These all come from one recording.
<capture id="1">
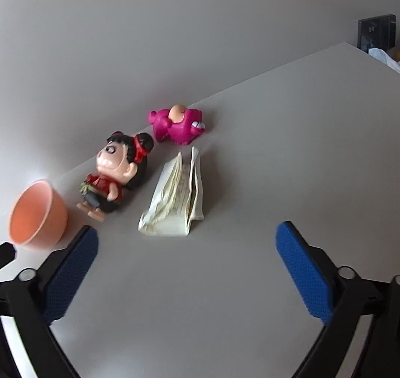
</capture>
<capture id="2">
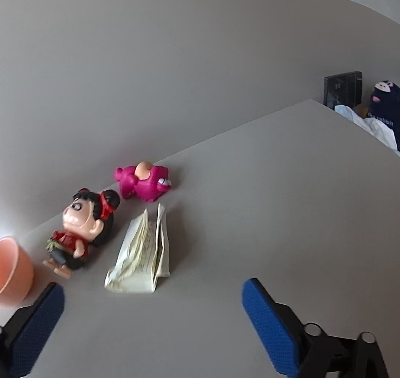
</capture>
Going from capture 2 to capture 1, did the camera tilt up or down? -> Down
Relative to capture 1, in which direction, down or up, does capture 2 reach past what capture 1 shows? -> Up
